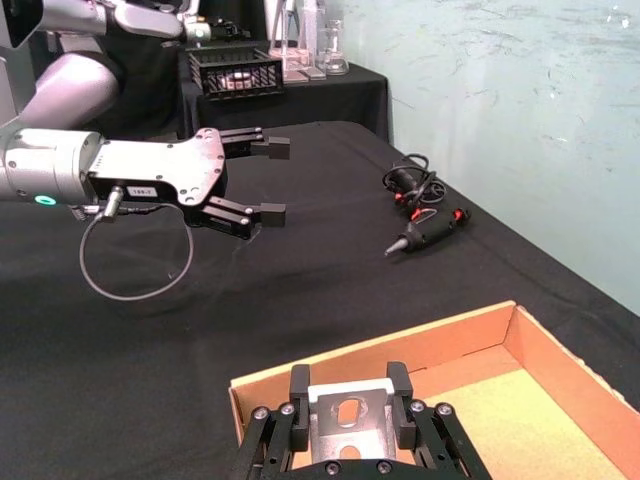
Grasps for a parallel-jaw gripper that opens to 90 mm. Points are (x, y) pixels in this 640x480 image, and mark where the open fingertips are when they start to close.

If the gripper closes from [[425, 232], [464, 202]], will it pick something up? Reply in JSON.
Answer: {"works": false, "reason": "slips"}

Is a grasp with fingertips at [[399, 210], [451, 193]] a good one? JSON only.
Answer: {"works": true}

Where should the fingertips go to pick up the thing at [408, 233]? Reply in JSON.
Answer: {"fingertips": [[400, 213], [448, 192]]}

